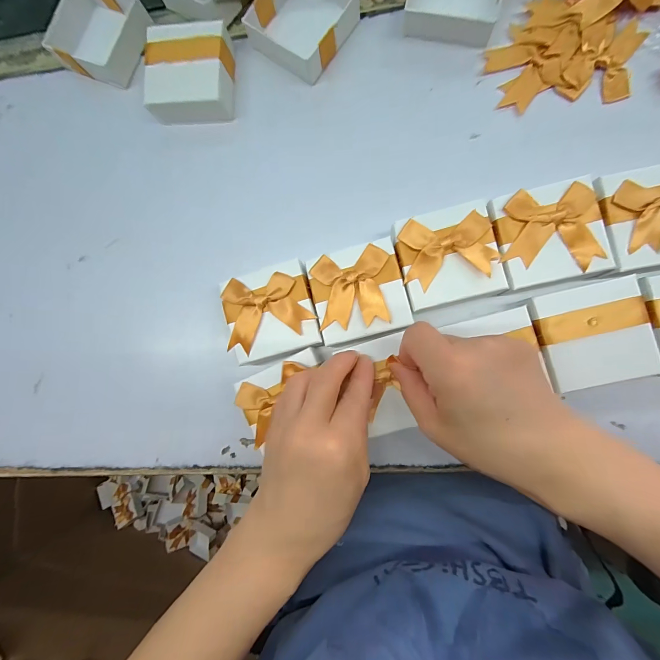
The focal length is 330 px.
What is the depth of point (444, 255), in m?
0.237
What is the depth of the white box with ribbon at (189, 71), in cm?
28.9
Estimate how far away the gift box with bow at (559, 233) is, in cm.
24.5
